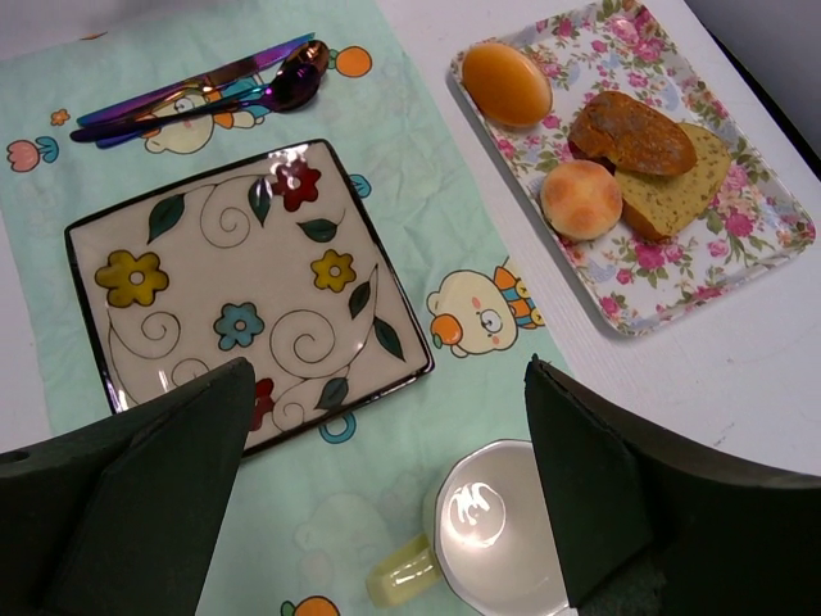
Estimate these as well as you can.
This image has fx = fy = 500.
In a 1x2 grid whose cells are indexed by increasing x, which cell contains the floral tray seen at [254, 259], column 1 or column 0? Column 0
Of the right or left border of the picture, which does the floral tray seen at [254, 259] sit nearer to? Left
